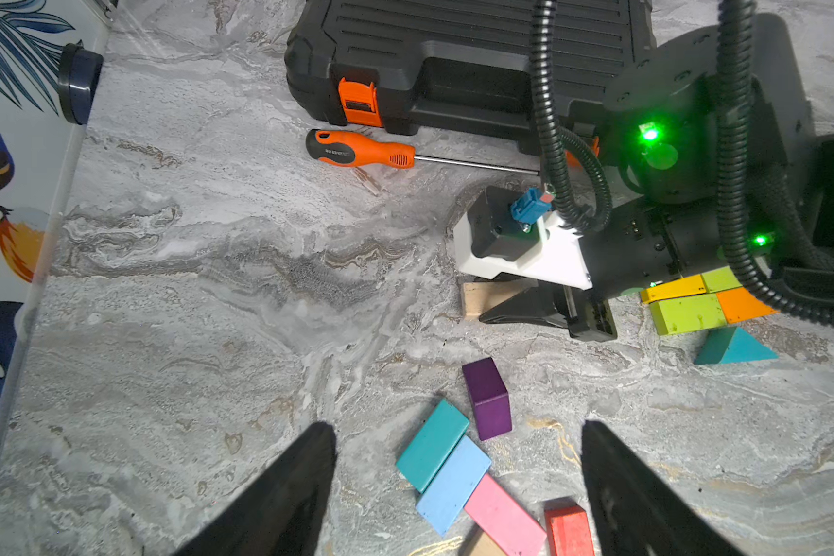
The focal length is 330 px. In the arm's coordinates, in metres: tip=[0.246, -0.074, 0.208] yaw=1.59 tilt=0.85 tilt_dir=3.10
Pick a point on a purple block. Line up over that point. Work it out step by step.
Purple block: pixel (487, 397)
Going straight down, the gripper lands at: (443, 411)
Error right in the image ≈ 0.034 m
Error up in the image ≈ 0.010 m
Image right, in the arm's axes = (cos(yaw), sin(yaw)) = (cos(1.59), sin(1.59)) = (-0.019, 1.000)
Image up, in the arm's axes = (-sin(yaw), cos(yaw)) = (-1.000, -0.019)
Move = error right × image right + error up × image up = 0.034 × (-0.019, 1.000) + 0.010 × (-1.000, -0.019) = (-0.011, 0.034) m
Target = tip + move = (0.246, -0.074) + (-0.011, 0.034) = (0.235, -0.040) m
Length of the move = √((-0.011)² + 0.034²) = 0.036 m
Lined up before the move (within 0.02 m)? 0.036 ≥ 0.02, so no
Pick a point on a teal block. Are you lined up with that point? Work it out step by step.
Teal block: pixel (433, 443)
Going straight down, the gripper lands at: (443, 411)
Error right in the image ≈ -0.007 m
Error up in the image ≈ -0.022 m
Image right, in the arm's axes = (cos(yaw), sin(yaw)) = (cos(1.59), sin(1.59)) = (-0.019, 1.000)
Image up, in the arm's axes = (-sin(yaw), cos(yaw)) = (-1.000, -0.019)
Move = error right × image right + error up × image up = -0.007 × (-0.019, 1.000) + (-0.022) × (-1.000, -0.019) = (0.022, -0.007) m
Target = tip + move = (0.246, -0.074) + (0.022, -0.007) = (0.268, -0.081) m
Length of the move = √(0.022² + (-0.007)²) = 0.023 m
Lined up (within 0.02 m)? 0.023 ≥ 0.02, so no
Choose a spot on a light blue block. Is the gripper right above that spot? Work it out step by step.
Light blue block: pixel (453, 482)
Going straight down, the gripper lands at: (443, 411)
Error right in the image ≈ 0.008 m
Error up in the image ≈ -0.047 m
Image right, in the arm's axes = (cos(yaw), sin(yaw)) = (cos(1.59), sin(1.59)) = (-0.019, 1.000)
Image up, in the arm's axes = (-sin(yaw), cos(yaw)) = (-1.000, -0.019)
Move = error right × image right + error up × image up = 0.008 × (-0.019, 1.000) + (-0.047) × (-1.000, -0.019) = (0.047, 0.009) m
Target = tip + move = (0.246, -0.074) + (0.047, 0.009) = (0.293, -0.065) m
Length of the move = √(0.047² + 0.009²) = 0.048 m
Lined up (within 0.02 m)? 0.048 ≥ 0.02, so no
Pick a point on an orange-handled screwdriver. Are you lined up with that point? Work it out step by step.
Orange-handled screwdriver: pixel (360, 149)
Going straight down, the gripper lands at: (443, 411)
Error right in the image ≈ -0.088 m
Error up in the image ≈ 0.228 m
Image right, in the arm's axes = (cos(yaw), sin(yaw)) = (cos(1.59), sin(1.59)) = (-0.019, 1.000)
Image up, in the arm's axes = (-sin(yaw), cos(yaw)) = (-1.000, -0.019)
Move = error right × image right + error up × image up = -0.088 × (-0.019, 1.000) + 0.228 × (-1.000, -0.019) = (-0.226, -0.092) m
Target = tip + move = (0.246, -0.074) + (-0.226, -0.092) = (0.020, -0.166) m
Length of the move = √((-0.226)² + (-0.092)²) = 0.244 m
Lined up (within 0.02 m)? 0.244 ≥ 0.02, so no
